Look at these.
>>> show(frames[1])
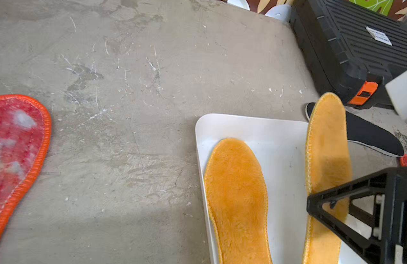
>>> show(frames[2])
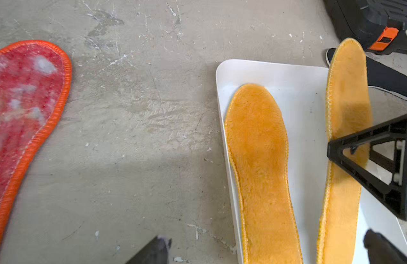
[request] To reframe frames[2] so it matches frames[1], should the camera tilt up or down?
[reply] up
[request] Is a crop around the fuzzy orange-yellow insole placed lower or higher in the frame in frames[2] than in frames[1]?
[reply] higher
